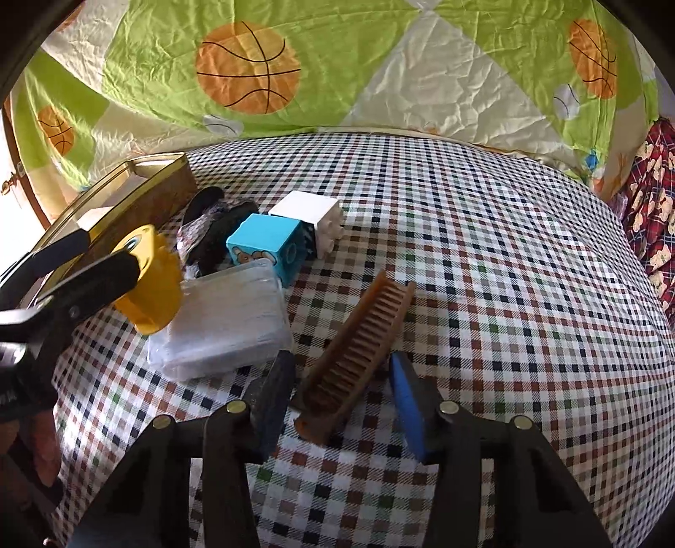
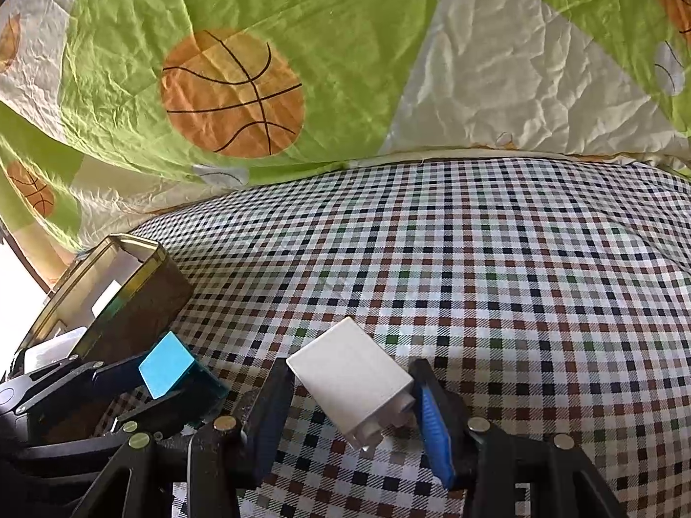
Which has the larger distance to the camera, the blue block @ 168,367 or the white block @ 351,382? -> The blue block
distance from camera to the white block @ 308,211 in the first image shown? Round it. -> 16 centimeters
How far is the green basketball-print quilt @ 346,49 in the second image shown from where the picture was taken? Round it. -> 20 centimeters
